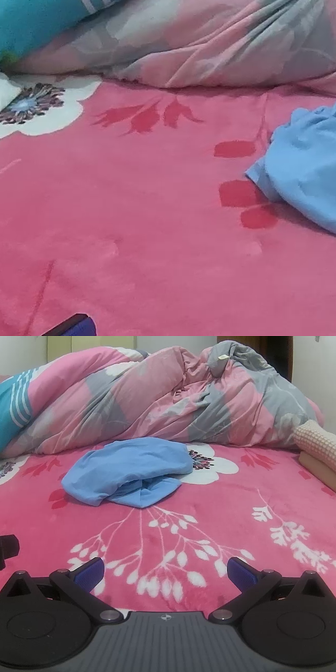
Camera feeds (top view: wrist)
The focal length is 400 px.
depth to the spot at (x=70, y=1):
0.538 metres.
depth at the pink bed at pixel (x=117, y=249):
0.292 metres.
extra depth of the spot at (x=54, y=44) over the spot at (x=261, y=323):
0.367 metres.
additional distance the spot at (x=165, y=81) beyond the spot at (x=54, y=243):
0.283 metres.
the spot at (x=199, y=153) distance from lens:
0.428 metres.
the spot at (x=182, y=181) depth estimate:
0.378 metres.
